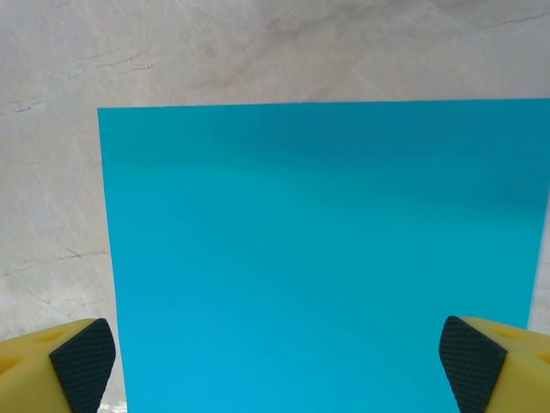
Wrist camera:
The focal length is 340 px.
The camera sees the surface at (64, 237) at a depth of 7.2 inches.
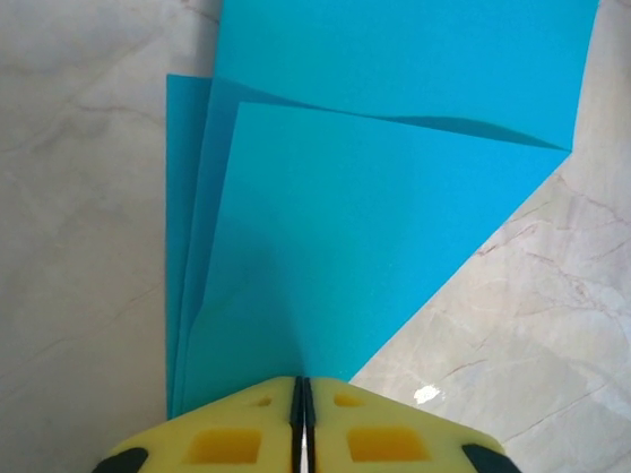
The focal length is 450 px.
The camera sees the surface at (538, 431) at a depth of 6.7 inches.
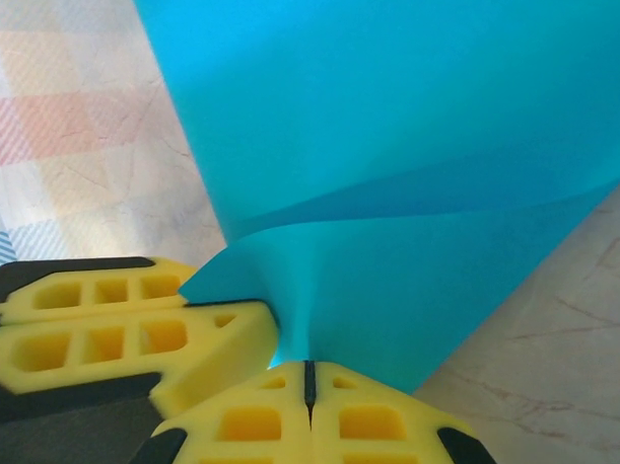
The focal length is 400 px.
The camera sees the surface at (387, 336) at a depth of 3.1 inches.
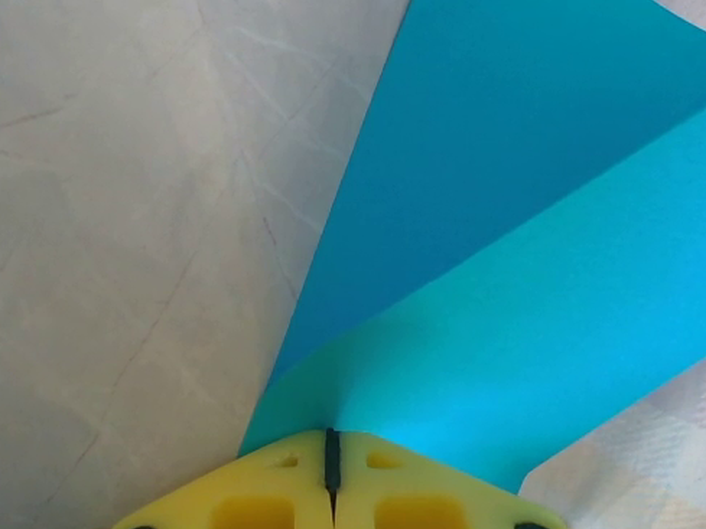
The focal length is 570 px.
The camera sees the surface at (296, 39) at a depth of 2.6 inches.
